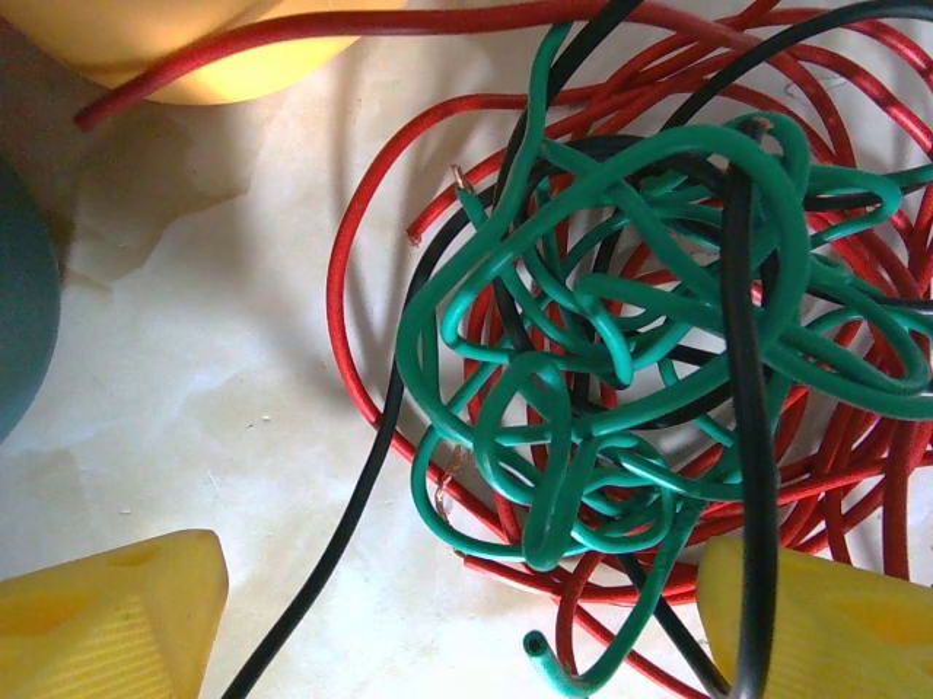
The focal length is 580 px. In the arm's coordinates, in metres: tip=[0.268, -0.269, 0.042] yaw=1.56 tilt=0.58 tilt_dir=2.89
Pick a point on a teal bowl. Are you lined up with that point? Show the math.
Teal bowl: pixel (31, 290)
Where the gripper would land: (449, 544)
Error right in the image ~ -0.074 m
Error up in the image ~ 0.044 m
Image right, in the arm's axes = (cos(yaw), sin(yaw)) = (cos(1.56), sin(1.56)) = (0.011, 1.000)
Image up, in the arm's axes = (-sin(yaw), cos(yaw)) = (-1.000, 0.011)
Move = error right * image right + error up * image up = -0.074 * (0.011, 1.000) + 0.044 * (-1.000, 0.011) = (-0.045, -0.074) m
New position = tip + move = (0.268, -0.269) + (-0.045, -0.074) = (0.223, -0.343) m
Length of the move = sqrt((-0.045)**2 + (-0.074)**2) = 0.087 m
Lined up (within 0.02 m)? 0.087 >= 0.02, so no
